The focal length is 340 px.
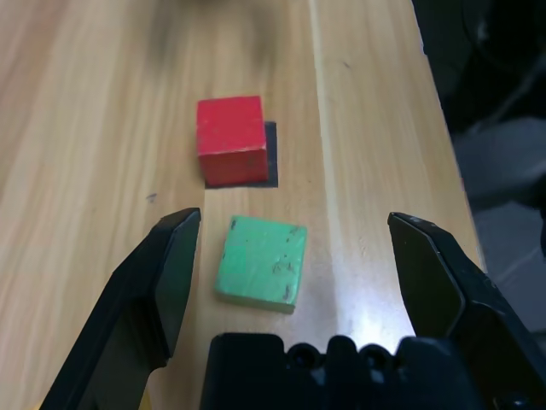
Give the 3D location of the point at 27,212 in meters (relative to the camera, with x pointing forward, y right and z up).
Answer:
(0.223, -0.164, -0.003)

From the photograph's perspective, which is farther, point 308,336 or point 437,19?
point 437,19

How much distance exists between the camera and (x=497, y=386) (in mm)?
71

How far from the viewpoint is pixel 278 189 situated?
0.740 ft

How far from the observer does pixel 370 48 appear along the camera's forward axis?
27.5 centimetres

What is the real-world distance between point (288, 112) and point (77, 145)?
0.157 m

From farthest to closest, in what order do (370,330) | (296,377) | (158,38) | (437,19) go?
(437,19), (158,38), (370,330), (296,377)

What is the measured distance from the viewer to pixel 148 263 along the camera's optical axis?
3.32 inches

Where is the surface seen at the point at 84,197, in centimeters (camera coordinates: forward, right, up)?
(22.7, -12.8, 0.7)

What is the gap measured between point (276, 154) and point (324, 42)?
116 mm

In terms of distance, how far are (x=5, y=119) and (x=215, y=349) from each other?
0.291 meters

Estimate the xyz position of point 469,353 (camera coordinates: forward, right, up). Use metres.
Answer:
(0.080, 0.047, -0.035)

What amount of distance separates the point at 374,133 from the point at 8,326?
0.261 meters

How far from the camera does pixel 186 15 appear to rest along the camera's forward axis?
298mm

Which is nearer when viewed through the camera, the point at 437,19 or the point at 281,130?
the point at 281,130

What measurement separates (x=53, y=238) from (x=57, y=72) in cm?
15.0

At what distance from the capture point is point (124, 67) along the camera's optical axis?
0.276 meters

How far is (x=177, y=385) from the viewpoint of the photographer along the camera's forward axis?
0.586 ft

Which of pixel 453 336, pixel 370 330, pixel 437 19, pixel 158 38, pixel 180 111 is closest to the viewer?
pixel 453 336

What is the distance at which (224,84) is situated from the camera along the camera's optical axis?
0.264 m

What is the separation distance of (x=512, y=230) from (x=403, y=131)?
1.021ft

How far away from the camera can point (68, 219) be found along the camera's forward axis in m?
0.221

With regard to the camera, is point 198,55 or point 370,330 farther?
point 198,55
